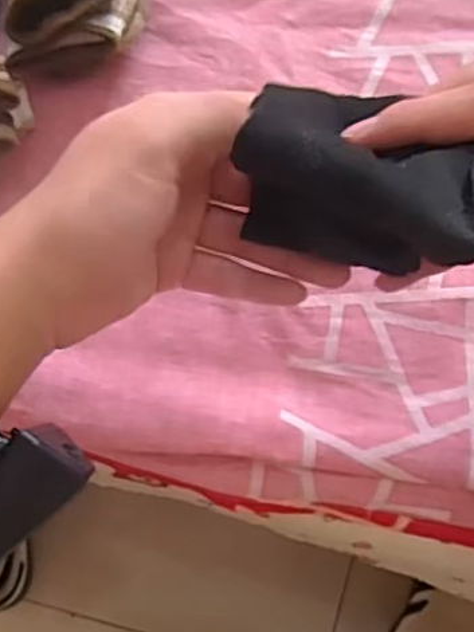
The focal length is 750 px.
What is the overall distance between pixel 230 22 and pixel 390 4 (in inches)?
3.49

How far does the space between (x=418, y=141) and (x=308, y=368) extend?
0.483 ft

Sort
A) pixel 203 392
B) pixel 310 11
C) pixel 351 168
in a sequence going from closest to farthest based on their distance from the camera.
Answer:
pixel 351 168, pixel 203 392, pixel 310 11

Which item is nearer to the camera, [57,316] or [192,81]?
[57,316]

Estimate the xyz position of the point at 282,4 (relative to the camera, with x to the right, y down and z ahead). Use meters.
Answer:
(0.024, -0.169, 0.428)

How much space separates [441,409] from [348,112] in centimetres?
17.0

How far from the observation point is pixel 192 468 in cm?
38.9

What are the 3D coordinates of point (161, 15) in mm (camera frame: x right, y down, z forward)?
(-42, -165, 426)

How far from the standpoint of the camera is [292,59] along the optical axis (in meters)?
0.421

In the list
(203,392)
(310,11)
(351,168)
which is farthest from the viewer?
(310,11)

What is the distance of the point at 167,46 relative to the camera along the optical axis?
0.424m

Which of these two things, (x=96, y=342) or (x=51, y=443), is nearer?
(x=51, y=443)

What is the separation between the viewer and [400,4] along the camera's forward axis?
1.433ft

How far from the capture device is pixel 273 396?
0.393 m

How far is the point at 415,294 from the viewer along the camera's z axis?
40.4 cm

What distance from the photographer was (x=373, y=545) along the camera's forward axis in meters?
0.439

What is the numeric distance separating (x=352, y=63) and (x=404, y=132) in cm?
15.9

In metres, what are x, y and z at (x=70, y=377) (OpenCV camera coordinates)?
(-0.087, 0.032, 0.384)

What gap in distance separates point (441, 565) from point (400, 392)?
0.121m

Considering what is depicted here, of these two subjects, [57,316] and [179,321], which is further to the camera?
[179,321]

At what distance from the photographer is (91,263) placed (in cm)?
27.5

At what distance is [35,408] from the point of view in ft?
1.243

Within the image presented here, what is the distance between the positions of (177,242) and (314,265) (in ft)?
0.199
